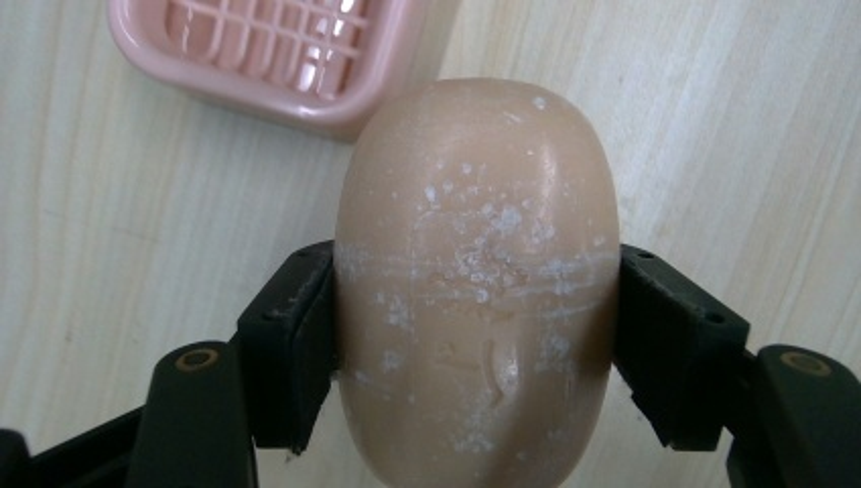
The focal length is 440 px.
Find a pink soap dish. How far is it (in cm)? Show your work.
Location: (303, 62)
Edges: (143, 69), (435, 69)
Span in pixels = 435 - 143 = 292 px
True span ≈ 9.1 cm
Depth = focal length × true span / span in pixels = 440 × 9.1 / 292 = 13.7 cm
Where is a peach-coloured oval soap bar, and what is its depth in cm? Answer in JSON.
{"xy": [476, 234], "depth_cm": 7.2}
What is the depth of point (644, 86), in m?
0.157
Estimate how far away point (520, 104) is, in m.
0.077
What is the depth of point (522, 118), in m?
0.075
